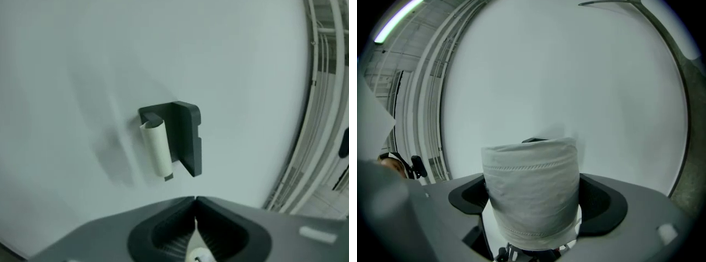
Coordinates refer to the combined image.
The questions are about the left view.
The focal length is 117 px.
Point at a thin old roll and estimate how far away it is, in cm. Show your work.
Position in the image: (157, 147)
Edge pixels: (147, 149), (167, 144)
Size in the image = √((167 − 147)² + (149 − 144)²) = 21 px
Physical size ≈ 3.5 cm
Distance = focal length × physical size ÷ size in the image = 117 × 3.5 ÷ 21 = 19.5 cm
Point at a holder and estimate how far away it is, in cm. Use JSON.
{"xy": [185, 137], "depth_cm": 25.0}
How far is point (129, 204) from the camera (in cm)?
29.9
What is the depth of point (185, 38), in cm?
21.0
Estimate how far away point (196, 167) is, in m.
0.253
